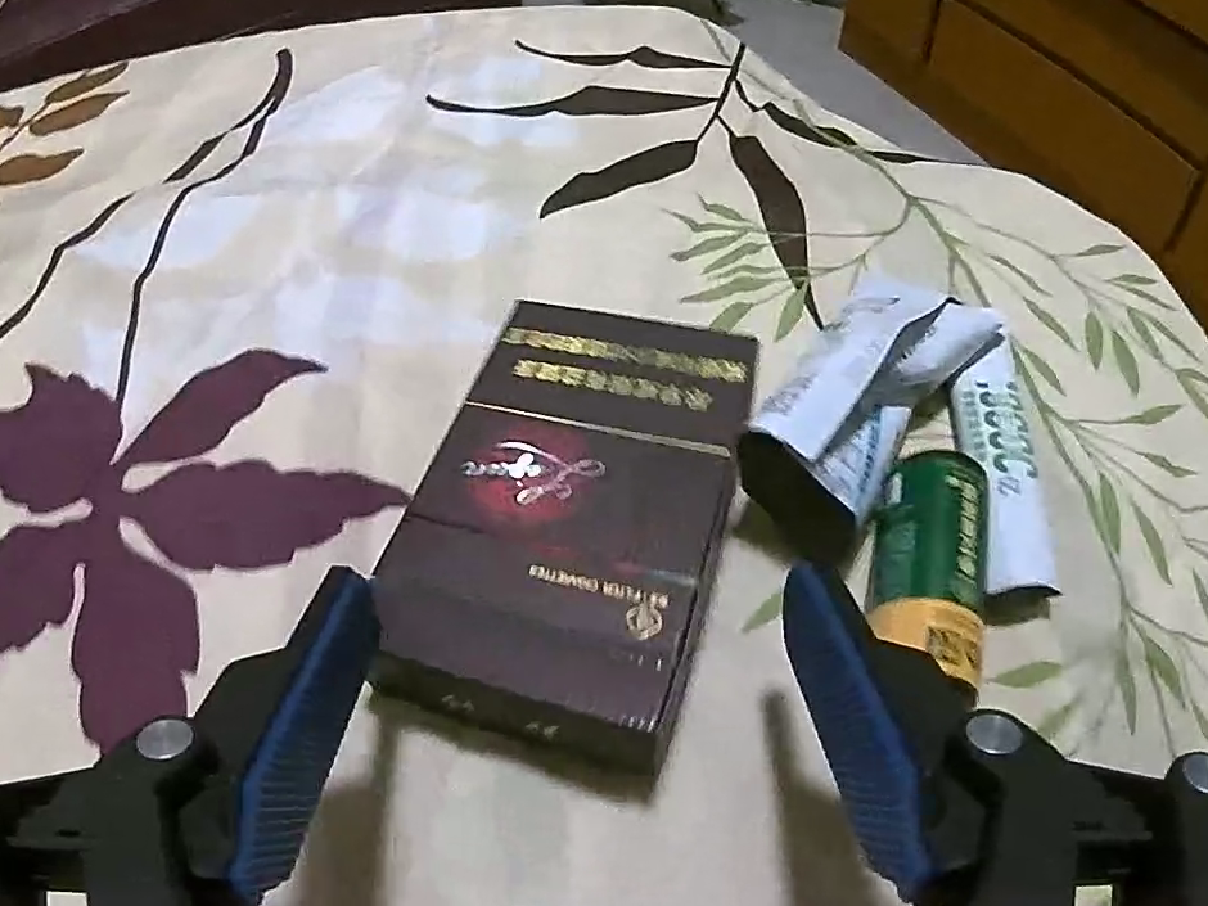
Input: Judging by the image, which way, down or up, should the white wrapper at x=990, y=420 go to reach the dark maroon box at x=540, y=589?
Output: down
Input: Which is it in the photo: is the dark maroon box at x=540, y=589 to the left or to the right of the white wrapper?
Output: left
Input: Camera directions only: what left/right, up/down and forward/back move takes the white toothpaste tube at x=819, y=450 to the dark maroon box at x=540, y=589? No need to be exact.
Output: 5 cm left / 2 cm down / 1 cm back
